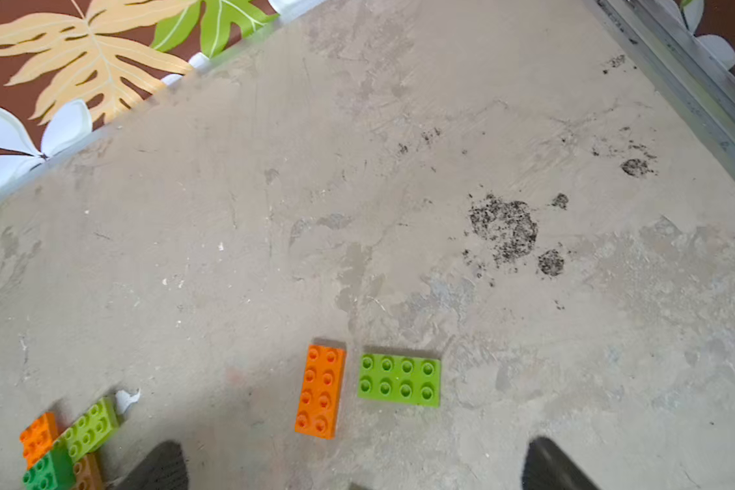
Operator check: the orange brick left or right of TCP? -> left
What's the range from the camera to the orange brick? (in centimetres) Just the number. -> 35.4
